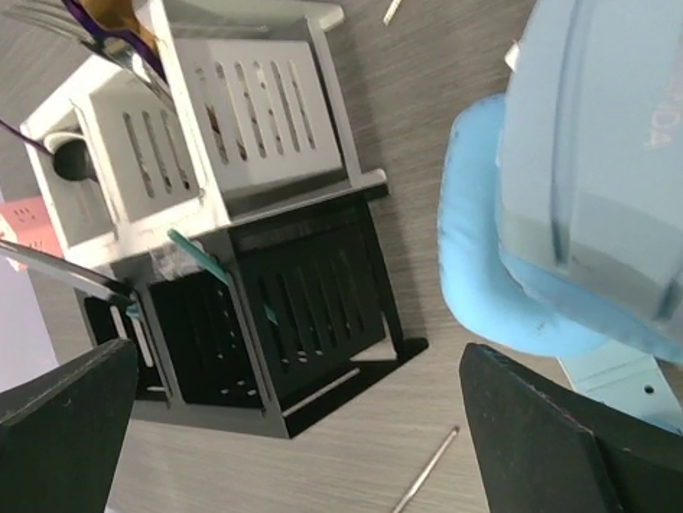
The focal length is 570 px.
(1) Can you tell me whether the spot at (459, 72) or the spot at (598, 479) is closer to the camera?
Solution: Pretty sure it's the spot at (598, 479).
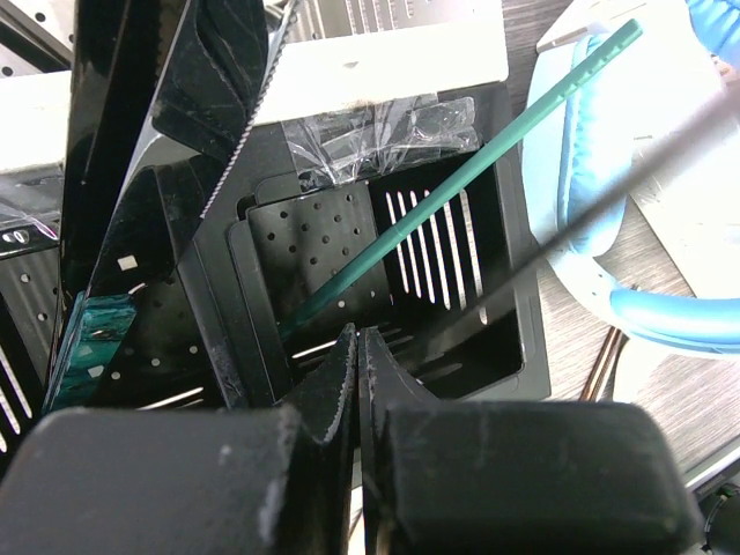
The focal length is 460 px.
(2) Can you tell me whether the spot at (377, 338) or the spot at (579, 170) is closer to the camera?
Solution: Pretty sure it's the spot at (377, 338).
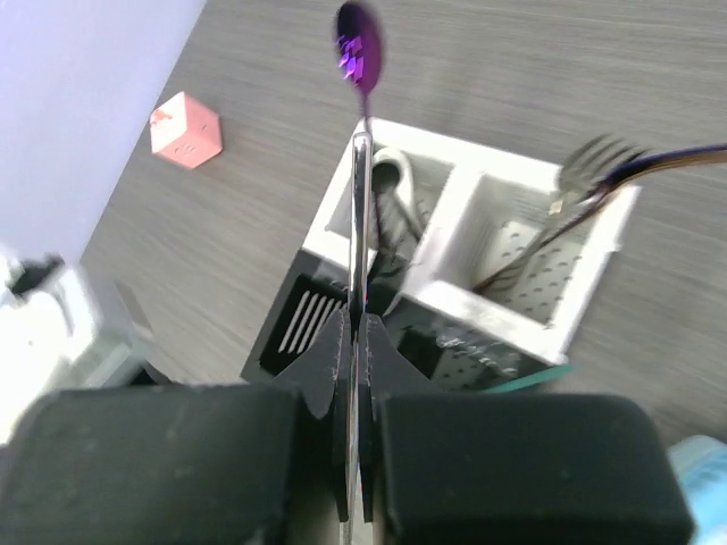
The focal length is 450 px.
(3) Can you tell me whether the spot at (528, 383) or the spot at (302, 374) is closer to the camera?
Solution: Pretty sure it's the spot at (302, 374).
